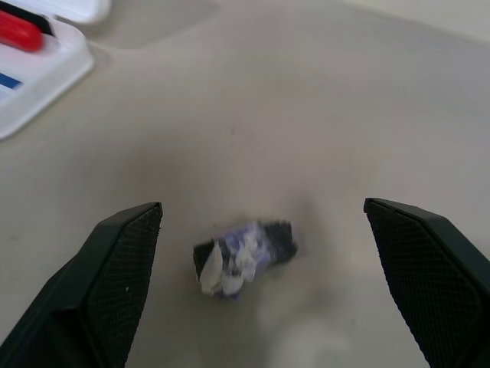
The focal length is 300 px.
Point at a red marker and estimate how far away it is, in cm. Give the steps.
Location: (19, 34)
Edges: (14, 47), (24, 19)
Apparent size = sqrt((24 - 14)**2 + (47 - 19)**2) = 30 px
Physical size ~ 1.8 cm
Distance = focal length * physical size / apparent size = 300 * 1.8 / 30 = 18.0 cm
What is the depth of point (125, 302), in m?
0.070
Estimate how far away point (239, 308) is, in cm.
11.6
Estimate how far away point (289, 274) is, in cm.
12.6
